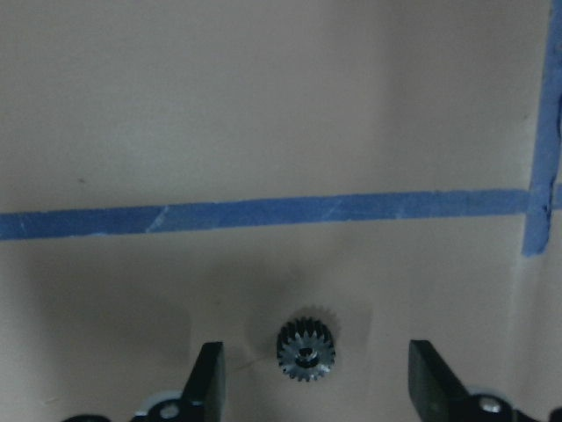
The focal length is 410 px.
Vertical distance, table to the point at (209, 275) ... 0.0cm
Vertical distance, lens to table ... 14.2cm
